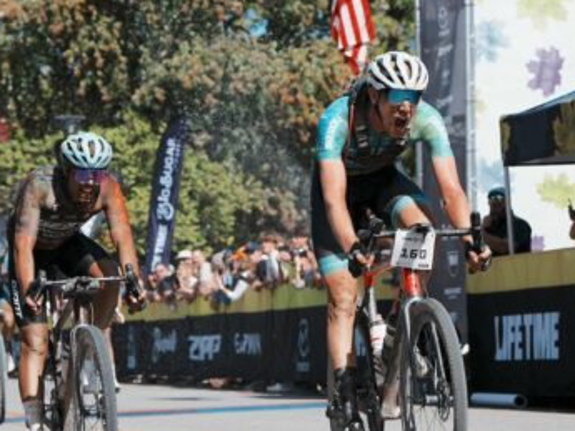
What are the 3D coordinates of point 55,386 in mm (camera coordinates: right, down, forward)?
(-1199, 889, 9997)

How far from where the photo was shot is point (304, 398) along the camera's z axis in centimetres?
2218

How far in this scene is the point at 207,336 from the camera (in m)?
29.0

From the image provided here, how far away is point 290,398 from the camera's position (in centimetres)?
2240

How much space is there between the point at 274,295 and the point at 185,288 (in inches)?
193

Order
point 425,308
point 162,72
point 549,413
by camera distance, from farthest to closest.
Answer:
1. point 162,72
2. point 549,413
3. point 425,308

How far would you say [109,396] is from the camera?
903 centimetres

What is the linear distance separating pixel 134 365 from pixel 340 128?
83.2 feet

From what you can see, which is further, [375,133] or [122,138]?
[122,138]

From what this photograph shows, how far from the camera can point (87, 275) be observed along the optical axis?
33.8 ft

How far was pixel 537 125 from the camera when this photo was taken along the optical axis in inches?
772

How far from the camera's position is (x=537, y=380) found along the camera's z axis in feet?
58.1

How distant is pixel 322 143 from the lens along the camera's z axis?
867 centimetres

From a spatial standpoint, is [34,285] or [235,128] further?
[235,128]

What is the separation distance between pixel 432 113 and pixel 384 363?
3.81 ft

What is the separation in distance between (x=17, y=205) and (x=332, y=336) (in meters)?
2.14

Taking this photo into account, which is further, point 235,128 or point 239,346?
point 235,128

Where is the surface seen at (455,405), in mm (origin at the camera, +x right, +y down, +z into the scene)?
(698, 788, 7959)

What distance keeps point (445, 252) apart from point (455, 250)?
235 mm

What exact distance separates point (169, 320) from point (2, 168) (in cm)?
1839

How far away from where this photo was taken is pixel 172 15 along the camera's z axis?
48.0 m

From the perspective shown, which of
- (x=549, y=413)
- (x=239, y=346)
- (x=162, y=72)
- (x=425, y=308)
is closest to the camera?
(x=425, y=308)

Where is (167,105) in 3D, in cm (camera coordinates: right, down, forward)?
(-309, -283, 4952)
